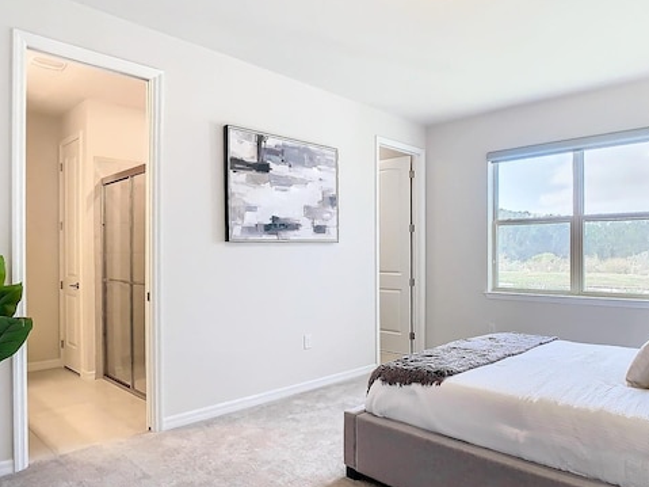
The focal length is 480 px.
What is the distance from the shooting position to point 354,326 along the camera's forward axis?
451 centimetres

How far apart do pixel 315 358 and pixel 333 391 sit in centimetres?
33

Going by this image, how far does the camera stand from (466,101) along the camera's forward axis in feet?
14.6

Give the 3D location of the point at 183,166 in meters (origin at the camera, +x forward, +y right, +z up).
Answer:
(3.39, -0.94, 0.51)

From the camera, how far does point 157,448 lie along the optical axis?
114 inches

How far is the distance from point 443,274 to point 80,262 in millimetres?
3643

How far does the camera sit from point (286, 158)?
3.92 meters

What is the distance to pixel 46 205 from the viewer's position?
5.30 m

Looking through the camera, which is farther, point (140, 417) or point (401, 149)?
point (401, 149)

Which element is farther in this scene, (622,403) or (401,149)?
(401,149)

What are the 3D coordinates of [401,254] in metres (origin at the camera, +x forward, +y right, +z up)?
(5.47, 0.90, -0.13)

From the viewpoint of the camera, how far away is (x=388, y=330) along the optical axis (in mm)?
5586

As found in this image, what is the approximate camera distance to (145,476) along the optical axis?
2.51 metres

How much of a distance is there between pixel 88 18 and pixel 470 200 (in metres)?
3.54

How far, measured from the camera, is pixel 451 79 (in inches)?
154

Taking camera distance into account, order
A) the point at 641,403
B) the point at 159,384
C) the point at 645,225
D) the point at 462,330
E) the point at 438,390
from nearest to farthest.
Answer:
the point at 641,403 < the point at 438,390 < the point at 159,384 < the point at 645,225 < the point at 462,330

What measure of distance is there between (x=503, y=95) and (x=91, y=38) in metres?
3.21

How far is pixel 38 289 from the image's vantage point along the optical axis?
5.22 metres

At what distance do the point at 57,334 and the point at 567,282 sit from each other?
204 inches

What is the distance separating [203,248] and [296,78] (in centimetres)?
160

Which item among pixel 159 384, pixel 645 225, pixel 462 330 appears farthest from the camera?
pixel 462 330

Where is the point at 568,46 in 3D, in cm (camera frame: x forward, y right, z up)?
(323, 167, 134)

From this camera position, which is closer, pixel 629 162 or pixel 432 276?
pixel 629 162
